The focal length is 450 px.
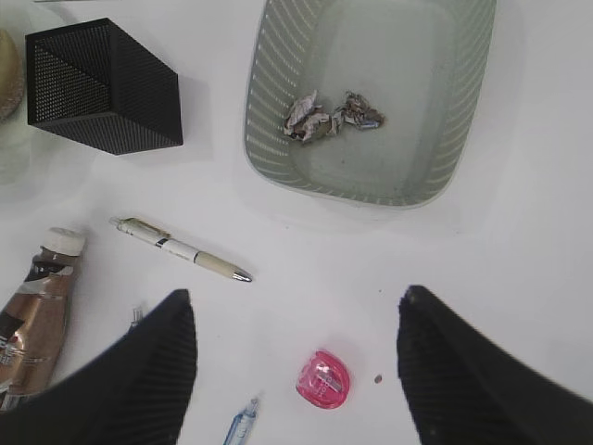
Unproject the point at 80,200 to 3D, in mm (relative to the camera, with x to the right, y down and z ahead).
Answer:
(-214, -4, 449)

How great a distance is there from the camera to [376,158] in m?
0.390

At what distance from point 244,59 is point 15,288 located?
319 mm

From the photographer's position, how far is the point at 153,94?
0.386m

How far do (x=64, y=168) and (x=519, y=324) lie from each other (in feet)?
1.432

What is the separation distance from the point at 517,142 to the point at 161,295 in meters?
0.335

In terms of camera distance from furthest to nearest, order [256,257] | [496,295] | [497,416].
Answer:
[256,257] > [496,295] > [497,416]

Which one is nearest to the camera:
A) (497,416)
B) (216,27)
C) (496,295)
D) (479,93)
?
(497,416)

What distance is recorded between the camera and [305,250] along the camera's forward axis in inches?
15.63

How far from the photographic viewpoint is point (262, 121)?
1.164 ft

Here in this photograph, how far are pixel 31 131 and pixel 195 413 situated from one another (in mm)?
321

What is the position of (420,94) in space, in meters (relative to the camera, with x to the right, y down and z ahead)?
(0.104, -0.094, 0.388)

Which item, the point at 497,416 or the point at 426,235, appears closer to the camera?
the point at 497,416

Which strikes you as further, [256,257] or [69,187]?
[69,187]

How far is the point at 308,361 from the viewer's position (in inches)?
15.21

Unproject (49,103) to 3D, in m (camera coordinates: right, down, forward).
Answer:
(-0.196, -0.080, 0.361)

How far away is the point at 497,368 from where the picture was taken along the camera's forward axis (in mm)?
79

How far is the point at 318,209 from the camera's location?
15.68 inches

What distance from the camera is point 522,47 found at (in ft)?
1.236

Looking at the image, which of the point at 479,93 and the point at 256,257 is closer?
the point at 479,93

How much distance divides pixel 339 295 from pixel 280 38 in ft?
0.711

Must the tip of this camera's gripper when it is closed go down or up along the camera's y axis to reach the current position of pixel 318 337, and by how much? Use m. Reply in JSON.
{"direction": "down", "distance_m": 0.088}

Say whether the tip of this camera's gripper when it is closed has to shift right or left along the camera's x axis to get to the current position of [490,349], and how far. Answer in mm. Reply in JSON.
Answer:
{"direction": "right", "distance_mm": 37}

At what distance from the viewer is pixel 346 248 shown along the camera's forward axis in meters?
0.389

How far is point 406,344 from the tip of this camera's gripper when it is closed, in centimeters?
3.0

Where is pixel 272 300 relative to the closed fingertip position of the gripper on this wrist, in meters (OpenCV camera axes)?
(-0.021, 0.059, 0.277)

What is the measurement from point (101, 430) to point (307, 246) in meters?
0.334
